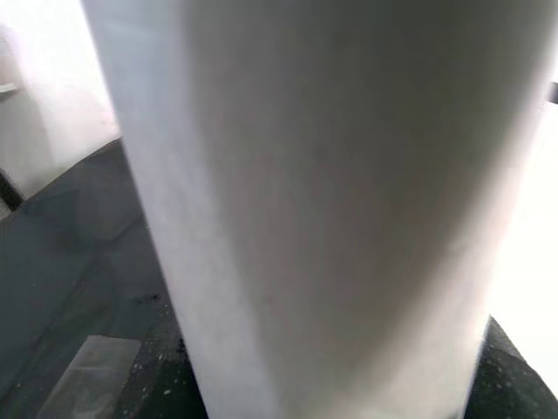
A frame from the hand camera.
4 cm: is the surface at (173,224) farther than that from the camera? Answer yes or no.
Yes.
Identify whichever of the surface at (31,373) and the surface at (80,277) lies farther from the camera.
Probably the surface at (80,277).
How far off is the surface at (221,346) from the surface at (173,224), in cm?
About 2.3 cm, straight-line.
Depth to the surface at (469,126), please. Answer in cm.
It's about 4.7 cm away.
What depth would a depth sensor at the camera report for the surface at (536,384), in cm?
The surface at (536,384) sits about 6.2 cm away.
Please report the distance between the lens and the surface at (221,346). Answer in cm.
Maybe 6.2 cm.
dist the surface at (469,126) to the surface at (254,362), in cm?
Just about 5.0 cm.
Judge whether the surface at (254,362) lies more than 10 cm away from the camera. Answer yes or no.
No.
